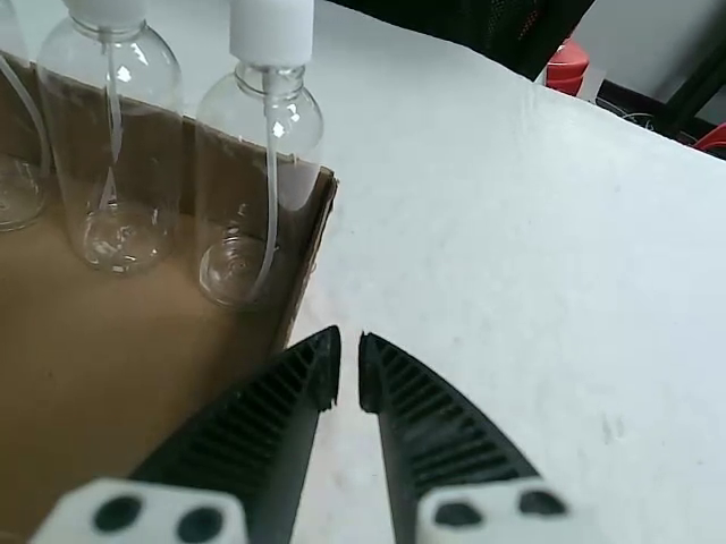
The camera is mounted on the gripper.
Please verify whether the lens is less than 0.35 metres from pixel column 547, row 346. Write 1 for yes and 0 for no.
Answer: 1
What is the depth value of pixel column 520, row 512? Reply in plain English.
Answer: The camera sees pixel column 520, row 512 at a depth of 0.074 metres.
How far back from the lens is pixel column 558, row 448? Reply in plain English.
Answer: Seen from the camera, pixel column 558, row 448 lies at a depth of 0.222 metres.
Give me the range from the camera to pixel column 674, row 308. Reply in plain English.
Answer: The distance between the lens and pixel column 674, row 308 is 0.295 metres.
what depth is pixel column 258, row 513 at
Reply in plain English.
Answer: Pixel column 258, row 513 appears at a camera distance of 0.079 metres.
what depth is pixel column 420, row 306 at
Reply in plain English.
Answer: The distance from the camera to pixel column 420, row 306 comes out to 0.247 metres.
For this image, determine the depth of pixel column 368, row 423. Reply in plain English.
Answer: The camera is separated from pixel column 368, row 423 by 0.206 metres.
